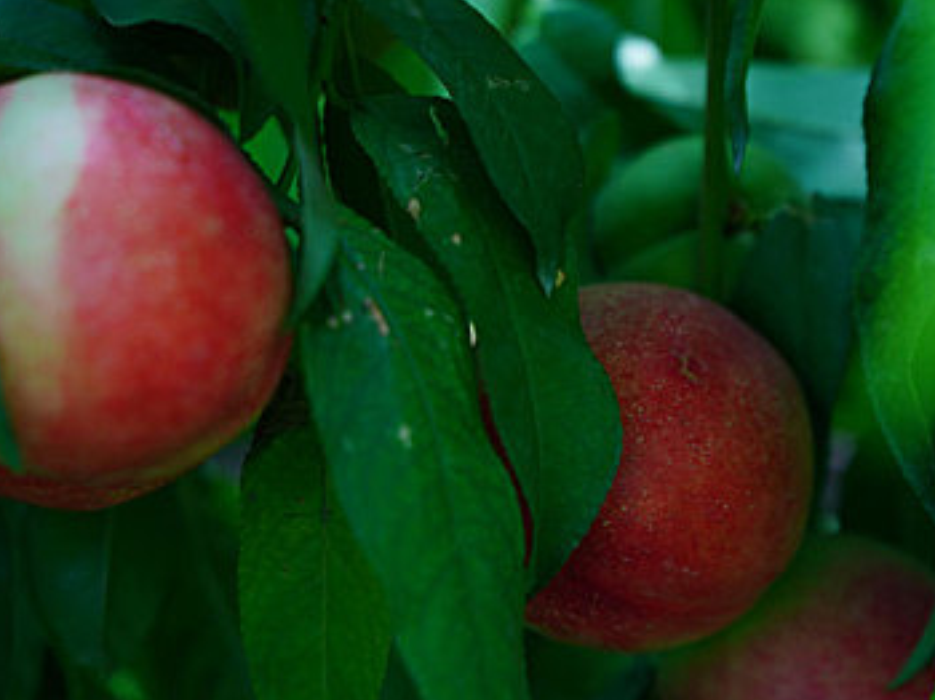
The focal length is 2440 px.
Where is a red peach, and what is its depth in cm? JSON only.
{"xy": [102, 292], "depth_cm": 37.4}
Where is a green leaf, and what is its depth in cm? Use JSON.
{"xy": [506, 324], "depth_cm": 41.8}
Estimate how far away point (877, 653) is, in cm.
54.3
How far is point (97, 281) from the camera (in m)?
0.374
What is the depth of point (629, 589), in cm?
48.3
